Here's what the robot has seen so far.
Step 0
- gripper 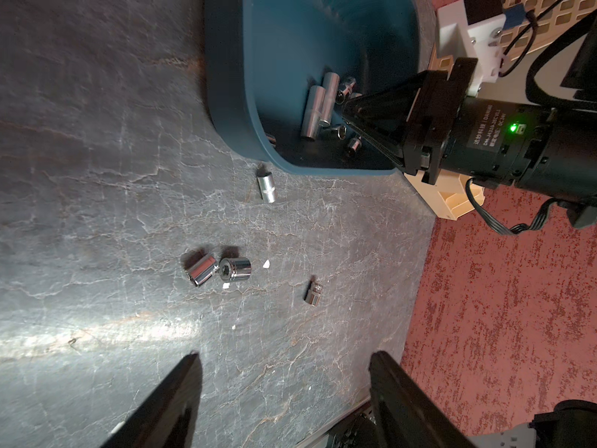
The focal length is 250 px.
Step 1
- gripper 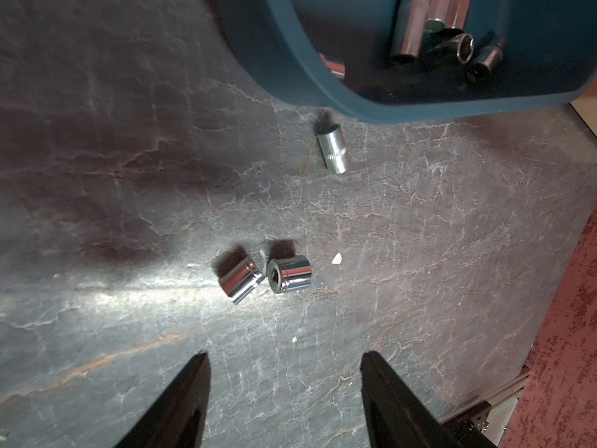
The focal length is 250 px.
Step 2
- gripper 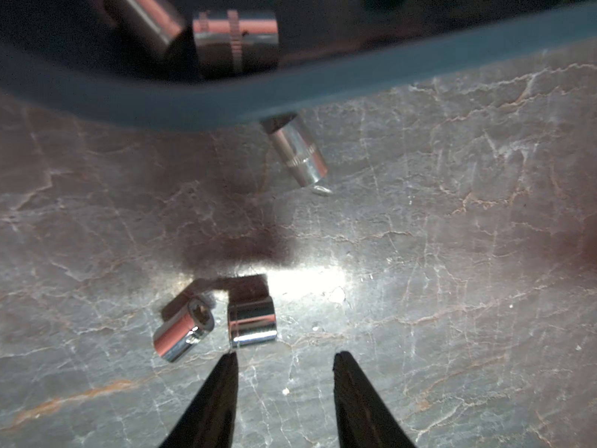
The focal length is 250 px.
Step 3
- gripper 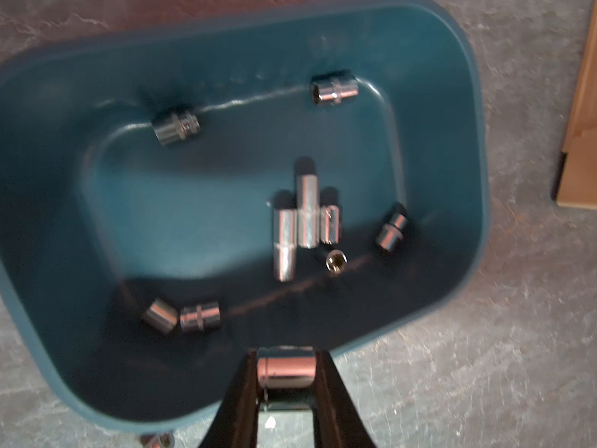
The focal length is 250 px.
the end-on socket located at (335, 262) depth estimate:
18.2cm
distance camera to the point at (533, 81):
24.7cm
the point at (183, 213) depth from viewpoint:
16.6cm
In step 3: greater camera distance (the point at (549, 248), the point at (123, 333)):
The point at (549, 248)
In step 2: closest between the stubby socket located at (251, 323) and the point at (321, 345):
The stubby socket located at (251, 323)
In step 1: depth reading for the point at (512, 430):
62.6cm
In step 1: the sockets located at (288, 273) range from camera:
14.5cm
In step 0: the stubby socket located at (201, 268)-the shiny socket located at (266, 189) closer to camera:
The stubby socket
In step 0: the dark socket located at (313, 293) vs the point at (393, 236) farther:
The point at (393, 236)
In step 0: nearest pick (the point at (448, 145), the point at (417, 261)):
The point at (448, 145)
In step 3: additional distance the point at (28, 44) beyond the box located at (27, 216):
2.7cm
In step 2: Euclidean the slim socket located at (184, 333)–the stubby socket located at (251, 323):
2.8cm
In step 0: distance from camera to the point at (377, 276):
48.3cm
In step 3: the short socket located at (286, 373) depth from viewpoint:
8.3cm
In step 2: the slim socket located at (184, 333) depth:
10.3cm
